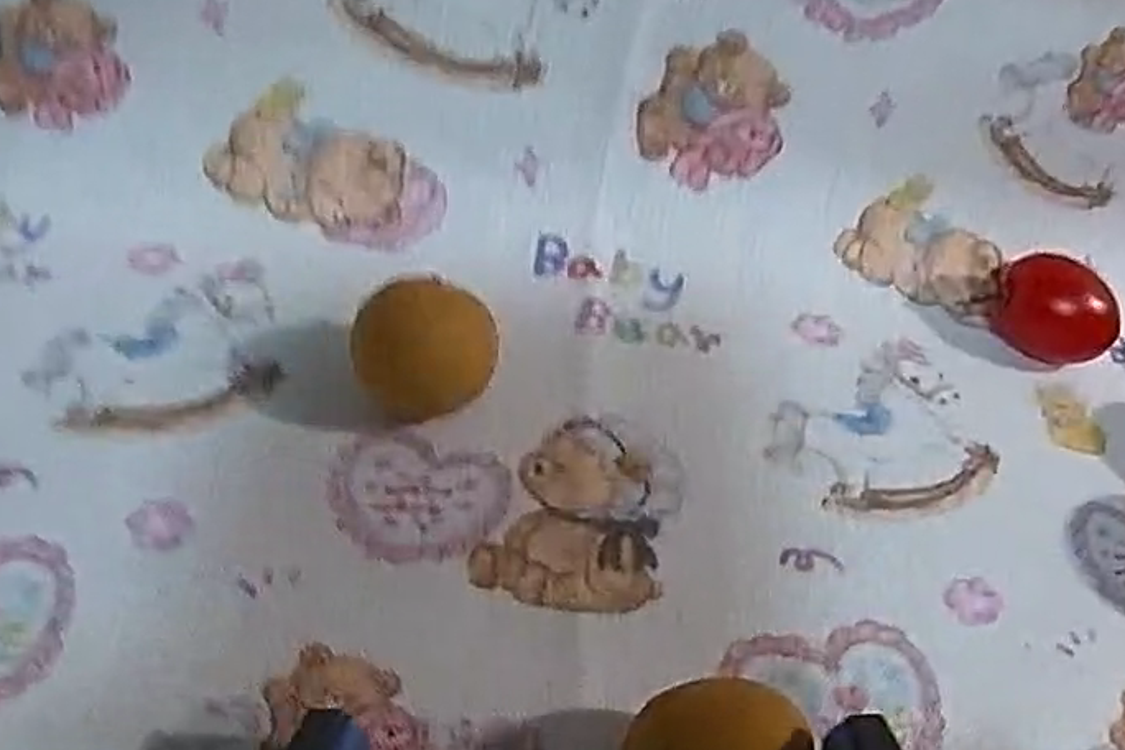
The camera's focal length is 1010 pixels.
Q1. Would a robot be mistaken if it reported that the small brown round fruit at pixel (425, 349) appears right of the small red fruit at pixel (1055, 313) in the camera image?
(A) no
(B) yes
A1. B

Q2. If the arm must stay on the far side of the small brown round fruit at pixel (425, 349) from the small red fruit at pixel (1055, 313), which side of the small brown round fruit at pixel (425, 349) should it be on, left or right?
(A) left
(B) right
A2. A

